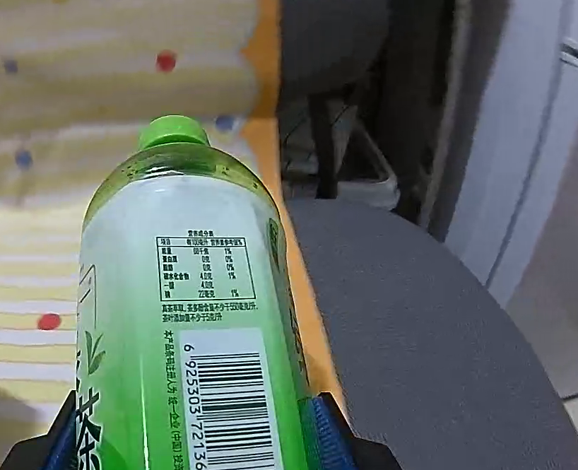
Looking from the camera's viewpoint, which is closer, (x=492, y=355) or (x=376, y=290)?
(x=492, y=355)

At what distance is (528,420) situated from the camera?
18.8cm

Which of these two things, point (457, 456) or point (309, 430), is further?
point (457, 456)

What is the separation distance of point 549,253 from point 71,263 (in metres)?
0.501

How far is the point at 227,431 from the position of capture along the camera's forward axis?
0.247ft

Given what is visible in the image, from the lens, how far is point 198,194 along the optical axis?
10.8 centimetres

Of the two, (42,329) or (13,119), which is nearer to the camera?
(42,329)

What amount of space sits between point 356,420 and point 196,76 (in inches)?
10.70

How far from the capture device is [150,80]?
31.7cm

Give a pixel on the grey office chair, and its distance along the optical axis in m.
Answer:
(428,348), 0.227 m

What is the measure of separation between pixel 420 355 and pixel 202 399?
0.570 ft

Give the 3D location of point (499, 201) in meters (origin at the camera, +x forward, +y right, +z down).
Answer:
(0.518, 0.274, -0.050)

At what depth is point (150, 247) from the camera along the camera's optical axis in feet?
0.316

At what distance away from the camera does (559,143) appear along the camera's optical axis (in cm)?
39.3

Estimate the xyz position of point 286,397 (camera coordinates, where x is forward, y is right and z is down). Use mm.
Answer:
(86, 0, 33)

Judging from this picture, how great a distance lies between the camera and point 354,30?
0.334 metres

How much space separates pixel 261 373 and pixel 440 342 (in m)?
0.175

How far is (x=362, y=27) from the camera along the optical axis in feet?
1.098
